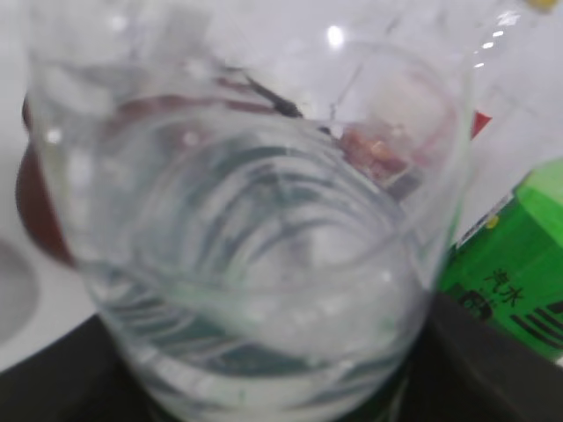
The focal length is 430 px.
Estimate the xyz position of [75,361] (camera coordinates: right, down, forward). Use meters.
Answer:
(-0.034, 0.027, 0.071)

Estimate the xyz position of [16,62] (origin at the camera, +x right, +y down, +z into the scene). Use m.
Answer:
(-0.169, -0.084, 0.276)

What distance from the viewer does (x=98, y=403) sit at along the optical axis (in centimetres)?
6.8

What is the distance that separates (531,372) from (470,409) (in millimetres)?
11

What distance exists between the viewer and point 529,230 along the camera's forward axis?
15.3 cm

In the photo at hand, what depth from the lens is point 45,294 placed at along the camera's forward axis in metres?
0.177

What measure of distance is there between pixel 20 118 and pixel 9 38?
0.089 meters

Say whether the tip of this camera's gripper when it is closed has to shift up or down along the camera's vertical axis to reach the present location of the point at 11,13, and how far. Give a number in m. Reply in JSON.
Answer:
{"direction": "up", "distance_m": 0.156}

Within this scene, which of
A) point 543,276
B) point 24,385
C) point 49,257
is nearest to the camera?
point 24,385

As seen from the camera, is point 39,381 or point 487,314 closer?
point 39,381

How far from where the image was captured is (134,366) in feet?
0.279

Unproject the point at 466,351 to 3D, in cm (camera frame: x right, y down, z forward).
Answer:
(3.1, 2.6, 7.3)

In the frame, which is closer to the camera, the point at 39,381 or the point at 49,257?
the point at 39,381

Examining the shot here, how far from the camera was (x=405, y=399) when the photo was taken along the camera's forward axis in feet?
0.308

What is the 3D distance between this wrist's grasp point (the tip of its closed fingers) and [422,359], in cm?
4.7

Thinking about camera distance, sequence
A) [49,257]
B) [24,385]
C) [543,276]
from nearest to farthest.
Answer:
[24,385] → [543,276] → [49,257]

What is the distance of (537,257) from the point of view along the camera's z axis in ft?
0.491

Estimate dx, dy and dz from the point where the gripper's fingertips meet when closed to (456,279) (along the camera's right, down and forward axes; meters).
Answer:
(0.070, 0.008, 0.051)

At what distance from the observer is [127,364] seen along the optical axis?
8.1 cm

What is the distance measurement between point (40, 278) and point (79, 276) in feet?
0.048

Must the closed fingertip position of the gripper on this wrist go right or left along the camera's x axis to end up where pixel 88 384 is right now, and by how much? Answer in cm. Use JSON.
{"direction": "left", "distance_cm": 2.8}

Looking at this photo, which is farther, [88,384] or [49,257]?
[49,257]

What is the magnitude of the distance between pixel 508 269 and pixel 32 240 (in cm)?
19.5

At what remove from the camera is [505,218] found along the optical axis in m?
0.164

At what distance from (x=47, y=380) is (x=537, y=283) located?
149mm

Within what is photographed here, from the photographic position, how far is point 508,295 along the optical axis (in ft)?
0.512
